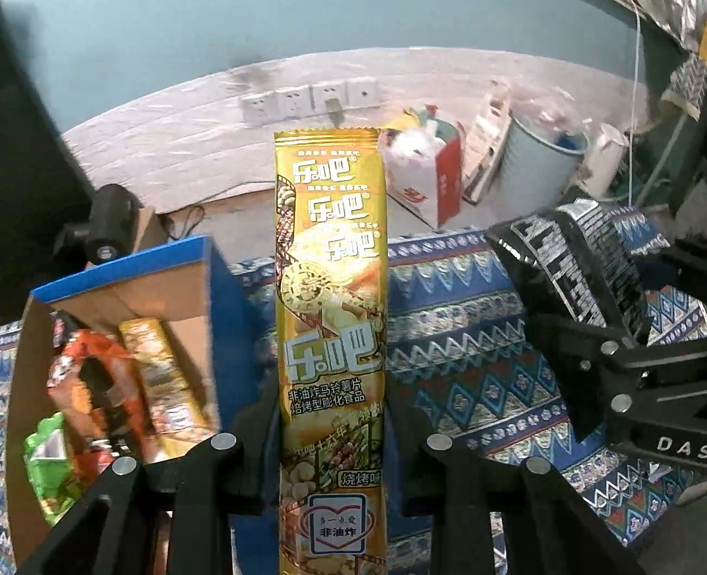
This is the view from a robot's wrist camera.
Which one's further back, the open blue box at (221,317) or the gold chip packet at (330,306)? The open blue box.
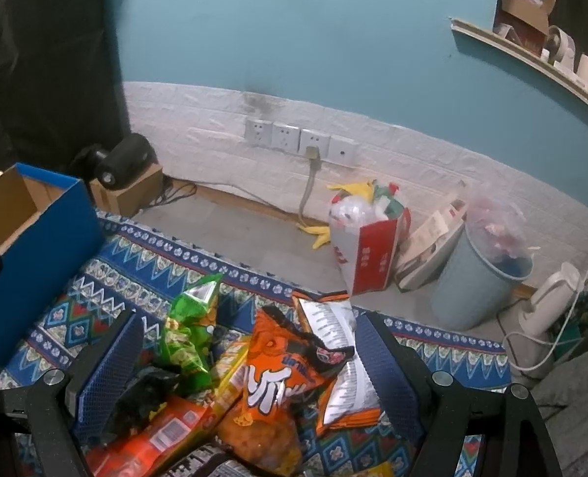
Which one's further back, the orange bag at (283,375) or the green bag at (190,336)? The green bag.
